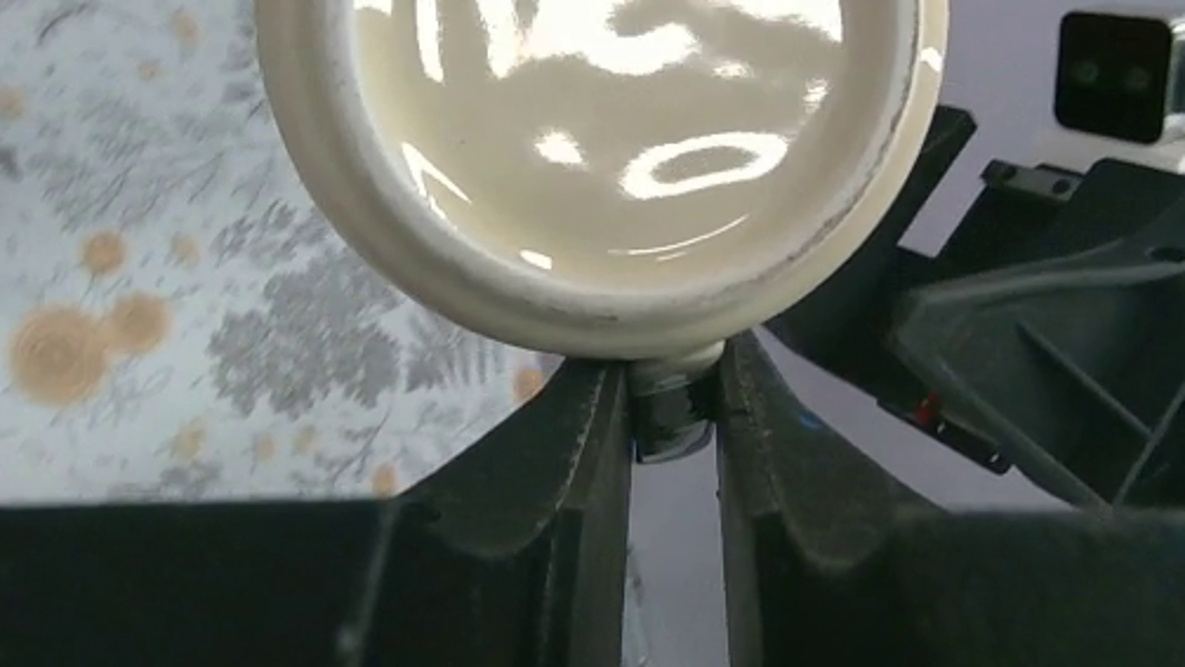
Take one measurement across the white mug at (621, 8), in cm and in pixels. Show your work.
True size ≈ 7.7 cm
Edge pixels: (257, 8), (945, 8)
Size in the image = 945 - 257 = 688 px
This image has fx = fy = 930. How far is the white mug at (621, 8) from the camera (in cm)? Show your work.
Depth = focal length × true size / size in the image = 930 × 7.7 / 688 = 10.4 cm
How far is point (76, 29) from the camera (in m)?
0.47
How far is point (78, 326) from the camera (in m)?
0.44
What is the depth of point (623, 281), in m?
0.11
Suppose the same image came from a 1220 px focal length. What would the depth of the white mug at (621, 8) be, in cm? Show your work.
Depth = focal length × true size / size in the image = 1220 × 7.7 / 688 = 13.7 cm
